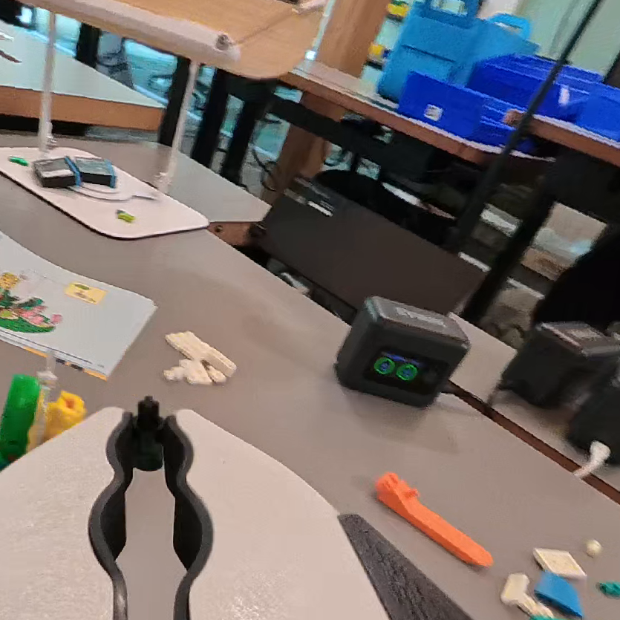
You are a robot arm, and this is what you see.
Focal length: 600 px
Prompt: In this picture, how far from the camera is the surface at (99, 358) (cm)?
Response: 38cm.

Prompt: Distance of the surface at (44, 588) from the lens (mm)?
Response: 69mm.

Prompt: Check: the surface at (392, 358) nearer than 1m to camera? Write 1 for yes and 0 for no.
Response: 1

